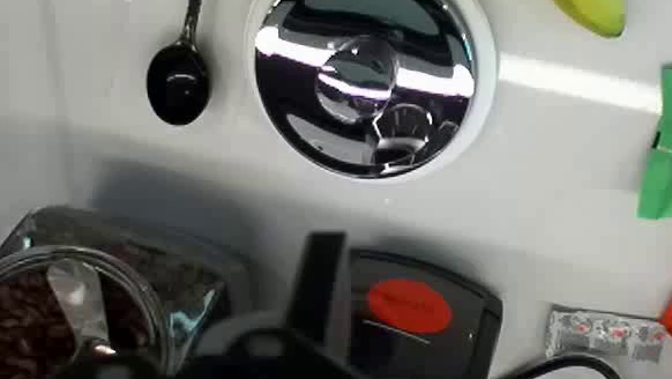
Along the camera's viewing axis, the point at (587, 25) is 443 mm out.
As the crow flies, the point at (293, 66) to the point at (268, 230) is 131 mm.
The picture puts the point at (293, 66) at a depth of 490 mm.
The real-world distance between the point at (131, 175) and the point at (46, 259) is approximately 119 mm.
The depth at the point at (268, 230) is 574 mm.
